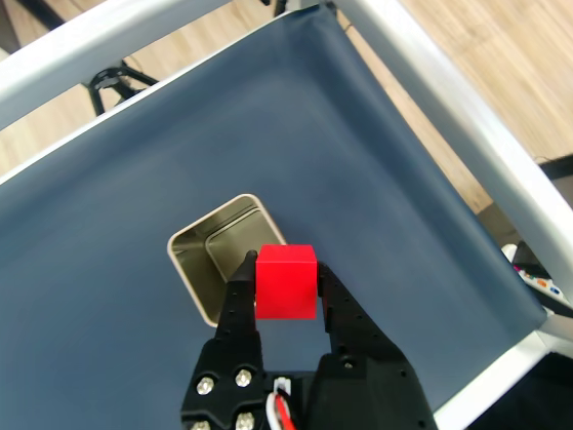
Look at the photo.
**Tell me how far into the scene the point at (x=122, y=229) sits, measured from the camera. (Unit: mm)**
about 265 mm

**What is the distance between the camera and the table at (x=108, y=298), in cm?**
about 26.3 cm

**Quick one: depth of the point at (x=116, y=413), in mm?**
about 261 mm

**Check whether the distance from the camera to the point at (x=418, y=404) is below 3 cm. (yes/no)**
no

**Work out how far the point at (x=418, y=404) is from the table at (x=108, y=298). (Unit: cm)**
about 29.1 cm

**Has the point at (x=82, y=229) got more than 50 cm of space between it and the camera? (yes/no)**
no

